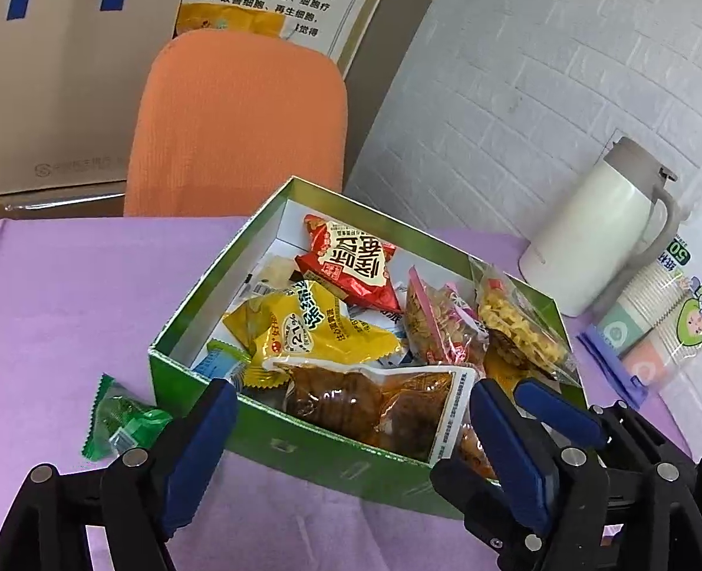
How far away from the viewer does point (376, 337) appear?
19.4 cm

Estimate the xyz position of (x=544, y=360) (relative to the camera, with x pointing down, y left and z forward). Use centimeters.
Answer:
(5.4, -14.0, 23.2)

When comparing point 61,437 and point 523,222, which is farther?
point 523,222

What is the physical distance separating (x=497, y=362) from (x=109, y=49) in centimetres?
67.6

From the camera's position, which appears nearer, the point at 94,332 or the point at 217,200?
the point at 94,332

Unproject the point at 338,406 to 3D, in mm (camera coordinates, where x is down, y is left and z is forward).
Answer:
(54, 6, 157)

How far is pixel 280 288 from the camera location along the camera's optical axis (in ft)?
0.901

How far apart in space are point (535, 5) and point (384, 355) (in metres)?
0.749

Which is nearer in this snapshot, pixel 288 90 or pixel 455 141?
pixel 288 90

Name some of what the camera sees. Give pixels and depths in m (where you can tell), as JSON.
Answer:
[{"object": "paper bag", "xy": [58, 90]}, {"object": "green box", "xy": [293, 444], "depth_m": 0.156}, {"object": "white thermos jug", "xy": [599, 238], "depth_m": 0.382}, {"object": "small green packet", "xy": [122, 423], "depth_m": 0.141}]

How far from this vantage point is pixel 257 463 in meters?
0.185

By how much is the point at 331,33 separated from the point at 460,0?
33.2 centimetres

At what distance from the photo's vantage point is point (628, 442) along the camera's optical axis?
0.417ft

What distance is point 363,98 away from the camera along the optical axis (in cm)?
91.4

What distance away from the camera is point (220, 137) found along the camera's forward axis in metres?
0.494

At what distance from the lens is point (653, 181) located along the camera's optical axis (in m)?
0.320

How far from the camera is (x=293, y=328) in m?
0.186

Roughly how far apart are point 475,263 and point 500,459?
0.246 m
